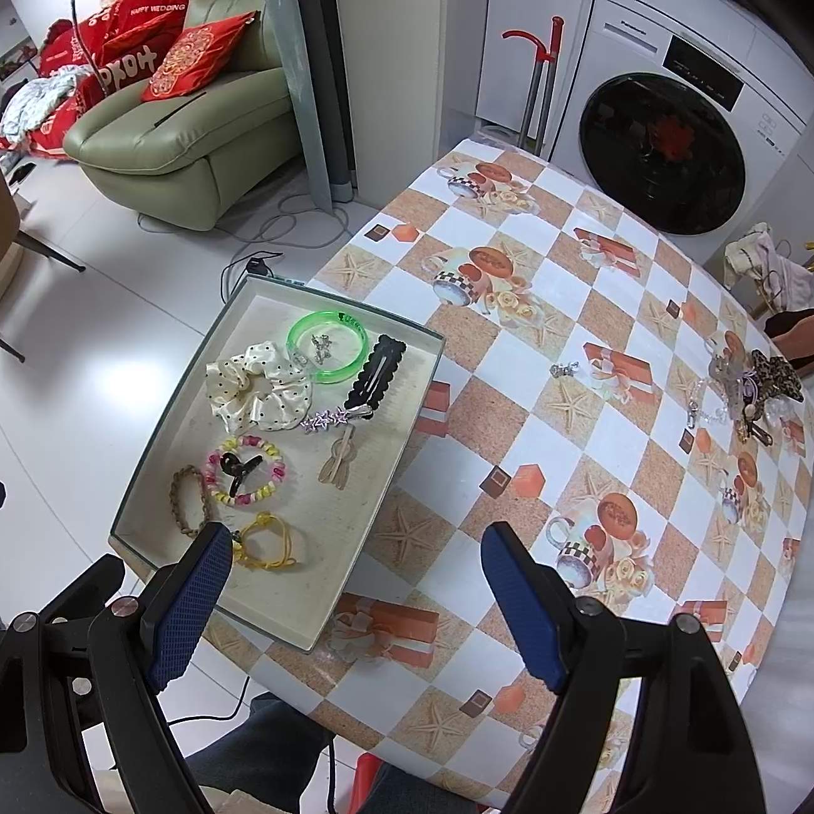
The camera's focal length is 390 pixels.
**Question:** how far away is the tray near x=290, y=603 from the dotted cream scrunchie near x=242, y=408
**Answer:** 17.4 centimeters

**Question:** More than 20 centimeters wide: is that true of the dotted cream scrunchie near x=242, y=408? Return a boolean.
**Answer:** false

